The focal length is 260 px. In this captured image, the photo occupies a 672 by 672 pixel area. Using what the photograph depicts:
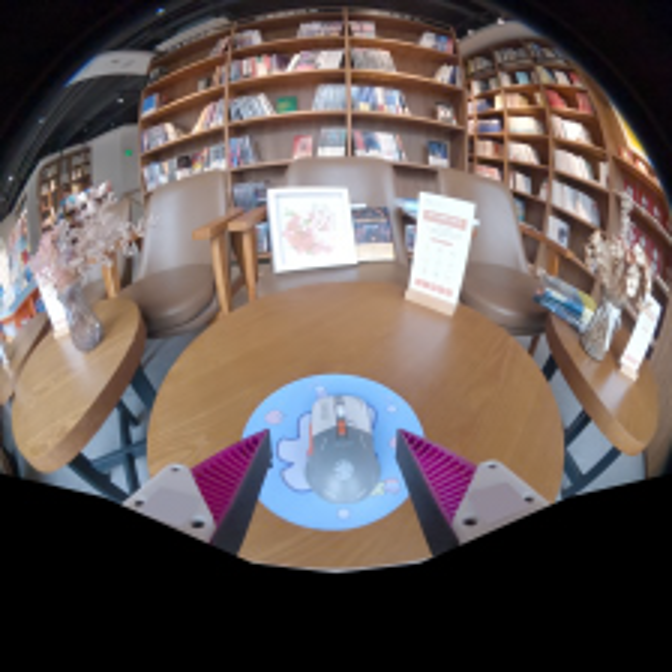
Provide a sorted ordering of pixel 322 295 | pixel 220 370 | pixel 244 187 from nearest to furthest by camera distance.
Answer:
pixel 220 370
pixel 322 295
pixel 244 187

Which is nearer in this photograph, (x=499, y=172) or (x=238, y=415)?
(x=238, y=415)

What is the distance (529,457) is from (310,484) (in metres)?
0.263

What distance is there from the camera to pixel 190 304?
724 millimetres

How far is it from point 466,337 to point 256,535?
1.397ft

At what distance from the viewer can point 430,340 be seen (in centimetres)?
41.3

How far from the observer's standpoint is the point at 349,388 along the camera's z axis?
33.3cm

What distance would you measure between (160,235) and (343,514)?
1.228 metres

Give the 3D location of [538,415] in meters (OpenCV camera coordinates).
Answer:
(0.288, 0.115, 0.275)

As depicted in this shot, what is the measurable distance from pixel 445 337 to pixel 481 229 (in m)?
0.847

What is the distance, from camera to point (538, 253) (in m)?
1.816

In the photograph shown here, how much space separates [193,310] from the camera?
0.734 metres

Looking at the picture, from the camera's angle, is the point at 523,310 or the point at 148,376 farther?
the point at 148,376

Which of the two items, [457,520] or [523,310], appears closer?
[457,520]

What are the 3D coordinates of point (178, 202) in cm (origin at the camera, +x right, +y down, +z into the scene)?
(-69.5, -58.3, 89.0)

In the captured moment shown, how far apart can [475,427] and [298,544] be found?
240 mm

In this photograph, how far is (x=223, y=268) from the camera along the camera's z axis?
0.800 m

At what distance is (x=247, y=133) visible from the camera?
59.86 inches

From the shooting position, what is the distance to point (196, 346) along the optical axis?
0.395 metres

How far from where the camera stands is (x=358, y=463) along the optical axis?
0.205 metres

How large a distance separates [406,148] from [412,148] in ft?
0.168

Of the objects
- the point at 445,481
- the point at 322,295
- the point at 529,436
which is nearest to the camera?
the point at 445,481

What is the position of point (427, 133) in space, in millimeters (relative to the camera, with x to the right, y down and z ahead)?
(728, -1604, 1522)
